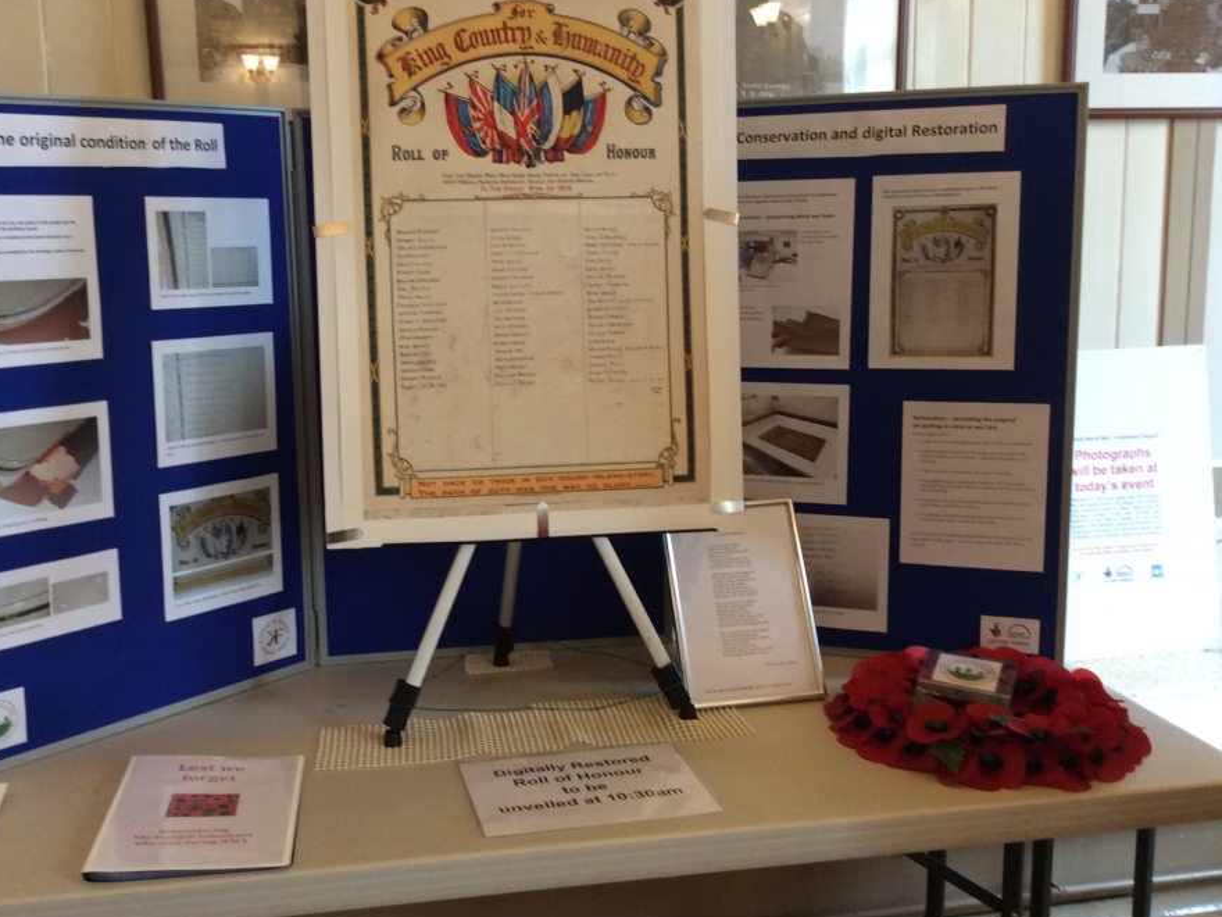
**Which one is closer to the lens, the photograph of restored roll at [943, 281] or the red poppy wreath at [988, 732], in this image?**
Going with the red poppy wreath.

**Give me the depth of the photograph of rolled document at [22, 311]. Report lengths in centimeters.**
It's about 182.8 cm away.

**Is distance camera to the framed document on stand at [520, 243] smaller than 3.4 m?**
yes

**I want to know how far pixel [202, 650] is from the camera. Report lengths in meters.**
It's roughly 2.041 m from the lens.

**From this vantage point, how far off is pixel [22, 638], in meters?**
That's 1.858 m.

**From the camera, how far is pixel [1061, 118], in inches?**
Pixel [1061, 118] sits about 79.6 in away.

